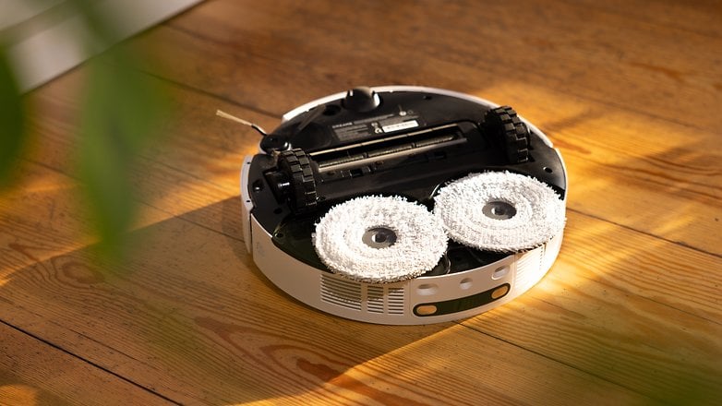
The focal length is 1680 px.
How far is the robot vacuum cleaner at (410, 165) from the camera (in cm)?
173.4
